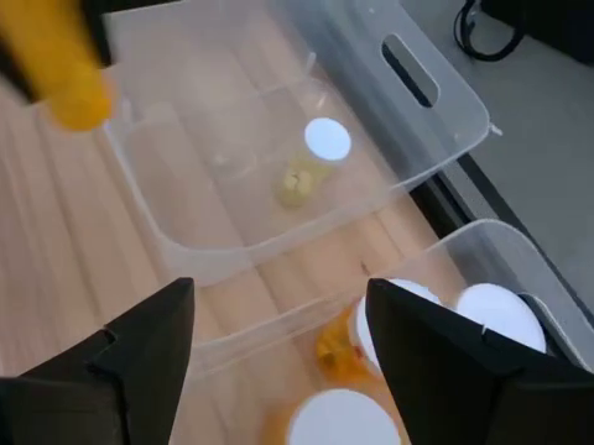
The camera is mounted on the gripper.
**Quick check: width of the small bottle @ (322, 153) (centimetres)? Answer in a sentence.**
The small bottle @ (322, 153) is approximately 2.4 cm in width.

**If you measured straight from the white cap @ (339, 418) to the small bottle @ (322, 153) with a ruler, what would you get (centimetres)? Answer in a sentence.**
The actual distance between the white cap @ (339, 418) and the small bottle @ (322, 153) is close to 12.7 cm.

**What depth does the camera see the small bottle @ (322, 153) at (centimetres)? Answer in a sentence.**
The small bottle @ (322, 153) appears at a camera distance of 21.2 cm.

